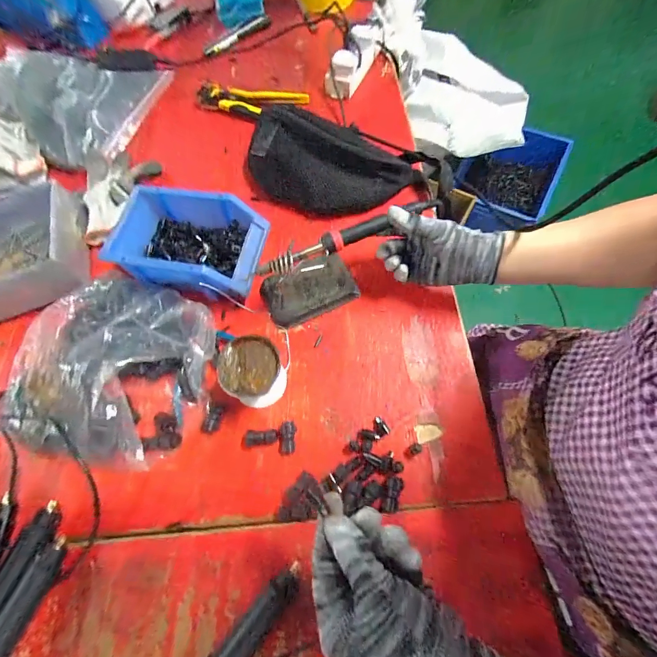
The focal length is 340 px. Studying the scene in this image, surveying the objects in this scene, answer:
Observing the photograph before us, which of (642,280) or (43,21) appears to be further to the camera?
(43,21)

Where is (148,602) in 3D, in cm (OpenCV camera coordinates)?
(-18.1, 27.6, 33.8)

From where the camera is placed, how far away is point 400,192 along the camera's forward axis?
20.40 inches

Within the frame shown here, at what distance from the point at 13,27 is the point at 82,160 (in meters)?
0.523

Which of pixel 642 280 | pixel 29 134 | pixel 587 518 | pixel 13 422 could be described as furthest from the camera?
pixel 29 134

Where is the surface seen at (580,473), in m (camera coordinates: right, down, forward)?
(0.214, 0.124, 0.285)

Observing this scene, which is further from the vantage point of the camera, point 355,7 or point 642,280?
point 355,7

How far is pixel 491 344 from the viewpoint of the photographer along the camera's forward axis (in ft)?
1.558

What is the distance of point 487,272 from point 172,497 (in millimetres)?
438

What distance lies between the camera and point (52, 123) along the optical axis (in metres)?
0.594

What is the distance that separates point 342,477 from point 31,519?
1.145 feet

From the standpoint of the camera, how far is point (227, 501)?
37.8 centimetres

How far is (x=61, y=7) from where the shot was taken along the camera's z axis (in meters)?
0.700

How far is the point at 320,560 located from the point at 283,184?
1.561 feet

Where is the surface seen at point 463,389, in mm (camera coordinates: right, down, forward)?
(164, 74, 408)

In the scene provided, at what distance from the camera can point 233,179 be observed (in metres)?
0.569

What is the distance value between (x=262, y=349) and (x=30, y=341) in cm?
27.9

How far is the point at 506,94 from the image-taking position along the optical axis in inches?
47.67

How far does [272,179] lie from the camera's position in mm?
514

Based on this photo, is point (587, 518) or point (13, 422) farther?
point (13, 422)

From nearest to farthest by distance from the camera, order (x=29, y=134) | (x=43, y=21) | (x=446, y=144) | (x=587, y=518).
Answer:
(x=587, y=518) → (x=29, y=134) → (x=43, y=21) → (x=446, y=144)

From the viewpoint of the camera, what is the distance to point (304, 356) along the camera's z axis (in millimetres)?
430

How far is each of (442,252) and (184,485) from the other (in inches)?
15.62
